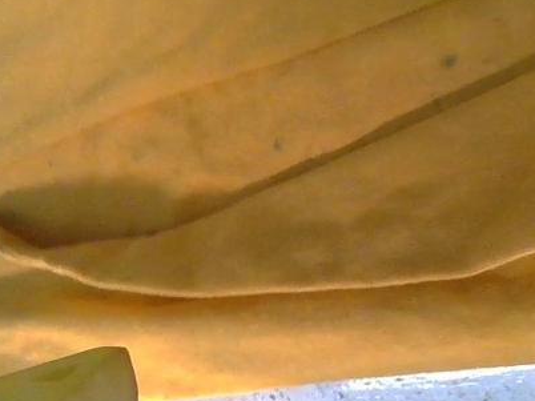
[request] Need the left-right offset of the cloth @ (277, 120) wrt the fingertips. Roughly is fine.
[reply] 2 cm to the left
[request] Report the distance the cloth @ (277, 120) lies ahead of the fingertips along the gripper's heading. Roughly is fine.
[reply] 8 cm
